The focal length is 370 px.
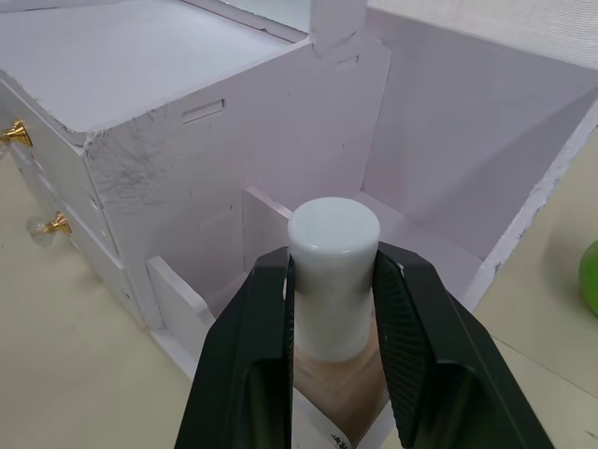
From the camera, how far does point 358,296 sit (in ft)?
0.313

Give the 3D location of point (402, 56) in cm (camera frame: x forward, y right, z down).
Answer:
(20.4, 5.7, -9.3)

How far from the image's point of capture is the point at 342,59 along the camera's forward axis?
0.190m

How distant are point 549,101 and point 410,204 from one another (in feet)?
0.341

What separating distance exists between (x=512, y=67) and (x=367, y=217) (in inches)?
5.32

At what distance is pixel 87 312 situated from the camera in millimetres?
201

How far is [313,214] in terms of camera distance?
0.097 meters

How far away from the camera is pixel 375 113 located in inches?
9.22

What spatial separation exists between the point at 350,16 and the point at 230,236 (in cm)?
12.4

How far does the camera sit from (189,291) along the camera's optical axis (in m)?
0.138

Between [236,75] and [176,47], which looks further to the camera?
[176,47]

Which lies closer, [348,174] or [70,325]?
[70,325]

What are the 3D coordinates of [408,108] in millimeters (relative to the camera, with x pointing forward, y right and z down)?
(221, 66, -68)

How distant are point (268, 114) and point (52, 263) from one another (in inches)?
6.53

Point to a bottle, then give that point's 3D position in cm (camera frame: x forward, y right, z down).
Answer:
(334, 281), at (9.0, 0.8, 1.5)

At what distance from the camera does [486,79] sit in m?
0.183

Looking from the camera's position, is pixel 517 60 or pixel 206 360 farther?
pixel 517 60

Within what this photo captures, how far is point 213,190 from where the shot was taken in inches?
6.41
